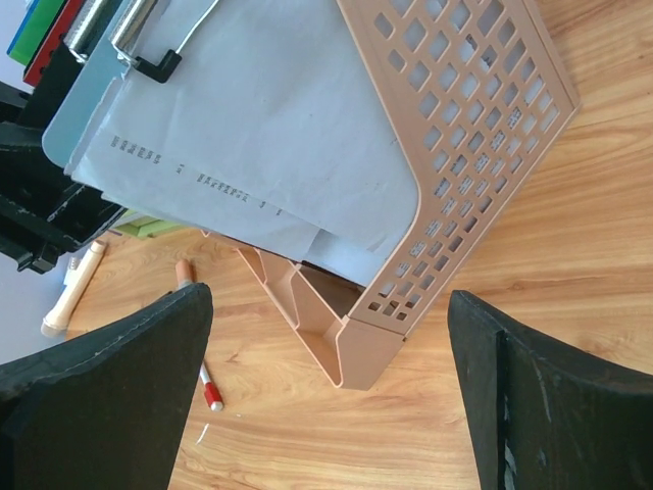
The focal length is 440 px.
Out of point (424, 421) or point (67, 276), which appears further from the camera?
point (67, 276)

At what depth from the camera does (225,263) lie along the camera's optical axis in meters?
0.638

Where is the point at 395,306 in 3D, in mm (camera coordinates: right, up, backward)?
(58, -52, -367)

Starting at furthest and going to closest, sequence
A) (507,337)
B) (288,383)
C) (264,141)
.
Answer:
(288,383) → (264,141) → (507,337)

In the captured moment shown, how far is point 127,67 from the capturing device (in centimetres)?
19.7

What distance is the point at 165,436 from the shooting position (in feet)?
0.380

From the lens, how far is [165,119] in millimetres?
204

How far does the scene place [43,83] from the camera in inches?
8.39

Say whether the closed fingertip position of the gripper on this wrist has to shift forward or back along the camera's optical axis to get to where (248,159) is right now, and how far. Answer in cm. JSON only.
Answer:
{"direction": "forward", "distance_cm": 8.9}

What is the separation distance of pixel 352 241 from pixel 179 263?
0.452 metres

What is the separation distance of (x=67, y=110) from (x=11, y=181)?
0.057 metres

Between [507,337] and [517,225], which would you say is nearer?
[507,337]

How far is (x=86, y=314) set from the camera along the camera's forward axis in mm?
921

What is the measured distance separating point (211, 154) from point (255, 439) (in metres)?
0.375

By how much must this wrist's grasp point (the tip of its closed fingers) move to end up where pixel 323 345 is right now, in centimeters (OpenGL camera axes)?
(-0.3, -8.4, -29.3)

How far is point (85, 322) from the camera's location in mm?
908

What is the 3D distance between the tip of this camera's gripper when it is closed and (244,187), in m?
0.117

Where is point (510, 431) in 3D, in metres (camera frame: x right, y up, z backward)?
(0.038, -0.039, -0.089)

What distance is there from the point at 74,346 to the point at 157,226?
73.5cm

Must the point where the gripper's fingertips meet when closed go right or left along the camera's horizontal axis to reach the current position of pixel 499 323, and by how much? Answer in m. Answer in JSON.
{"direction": "right", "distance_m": 0.041}

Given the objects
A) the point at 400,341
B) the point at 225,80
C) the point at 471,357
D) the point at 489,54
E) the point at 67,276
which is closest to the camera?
the point at 471,357

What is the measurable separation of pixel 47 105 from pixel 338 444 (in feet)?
1.176

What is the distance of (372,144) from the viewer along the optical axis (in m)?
0.277

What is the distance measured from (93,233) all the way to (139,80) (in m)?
0.094

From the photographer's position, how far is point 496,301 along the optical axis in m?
0.359

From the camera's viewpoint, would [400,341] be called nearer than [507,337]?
No

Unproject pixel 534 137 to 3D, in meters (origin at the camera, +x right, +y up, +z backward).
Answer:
(0.170, 0.088, -0.349)
